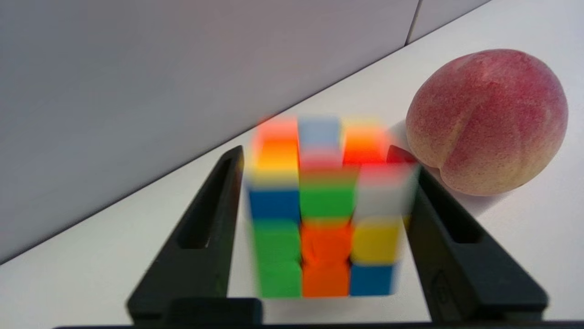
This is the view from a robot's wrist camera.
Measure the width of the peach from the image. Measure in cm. 6.9
